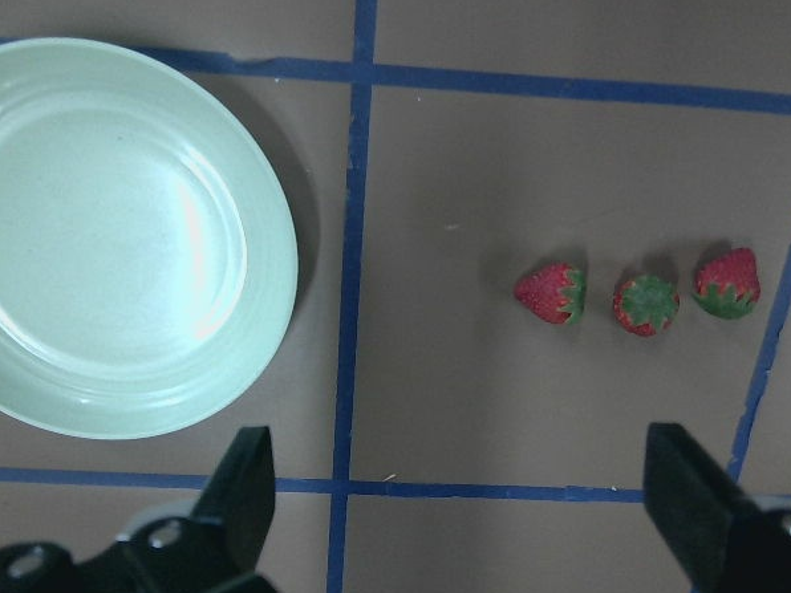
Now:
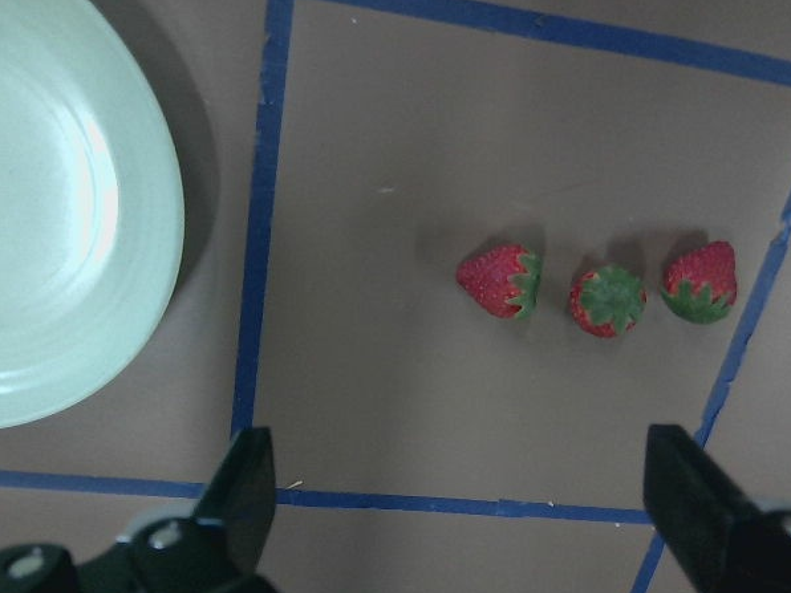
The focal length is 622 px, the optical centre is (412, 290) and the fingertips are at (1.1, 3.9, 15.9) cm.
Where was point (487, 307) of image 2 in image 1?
[542, 315]
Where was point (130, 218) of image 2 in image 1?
[253, 264]
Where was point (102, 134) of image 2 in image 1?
[232, 201]
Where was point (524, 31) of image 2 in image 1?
[556, 93]
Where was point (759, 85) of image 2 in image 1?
[763, 116]
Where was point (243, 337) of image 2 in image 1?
[342, 354]
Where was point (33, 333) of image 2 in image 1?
[181, 359]
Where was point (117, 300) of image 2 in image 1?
[244, 329]
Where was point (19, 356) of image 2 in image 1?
[169, 377]
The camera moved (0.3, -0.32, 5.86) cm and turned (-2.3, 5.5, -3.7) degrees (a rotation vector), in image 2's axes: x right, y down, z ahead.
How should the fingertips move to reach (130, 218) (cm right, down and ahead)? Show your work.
Match in image 1: (253, 264)
Lens distortion: small
Without the rotation = (253, 264) rotated by (2.3, -5.5, 3.7) degrees = (190, 225)
Shift in x = 190 − 130 = 60 px
Pixels from centre = 190 − 412 = -222 px
Depth = (focal length × move right − pixels from centre × move ahead) ÷ shift = (622 × 0.3 − (-222) × 5.86) ÷ 60 = (186.6 − (-1300.92)) ÷ 60 = 1487.52 ÷ 60 = 24.8 cm
Right of the camera = (x − centre x) × depth ÷ focal length = (130 − 412) × 24.8 ÷ 622 = -11.2 cm
Down from the camera = (y − centre y) × depth ÷ focal length = (218 − 290) × 24.8 ÷ 622 = -2.9 cm
Offset = (right, down, depth) − fingertips = (-11.2, -2.9, 24.8) − (1.1, 3.9, 15.9) = (-12.3, -6.8, 8.9) cm
Between the fingers? no
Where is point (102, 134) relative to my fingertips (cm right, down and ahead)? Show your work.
Match in image 1: (232, 201)
Lens distortion: small
Without the rotation = (232, 201) rotated by (2.3, -5.5, 3.7) degrees = (171, 158)
Shift in x = 171 − 102 = 69 px
Pixels from centre = 171 − 412 = -241 px
Depth = (focal length × move right − pixels from centre × move ahead) ÷ shift = (622 × 0.3 − (-241) × 5.86) ÷ 69 = (186.6 − (-1412.26)) ÷ 69 = 1598.86 ÷ 69 = 23.2 cm
Right of the camera = (x − centre x) × depth ÷ focal length = (102 − 412) × 23.2 ÷ 622 = -11.6 cm
Down from the camera = (y − centre y) × depth ÷ focal length = (134 − 290) × 23.2 ÷ 622 = -5.8 cm
Offset = (right, down, depth) − fingertips = (-11.6, -5.8, 23.2) − (1.1, 3.9, 15.9) = (-12.7, -9.7, 7.3) cm
Between the fingers? no
